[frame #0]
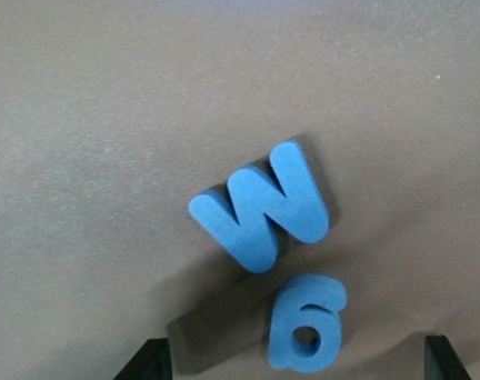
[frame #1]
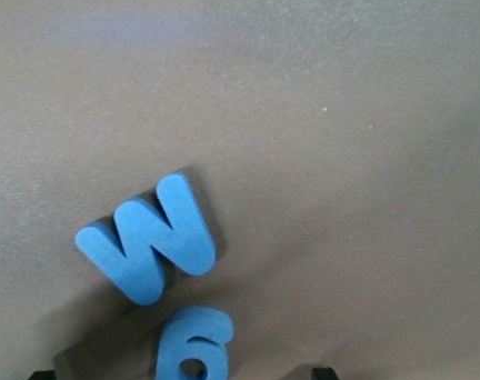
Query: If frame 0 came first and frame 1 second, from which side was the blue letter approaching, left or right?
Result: Right
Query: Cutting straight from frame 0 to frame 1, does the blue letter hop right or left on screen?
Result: Left
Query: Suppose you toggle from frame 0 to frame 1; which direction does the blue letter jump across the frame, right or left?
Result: Left
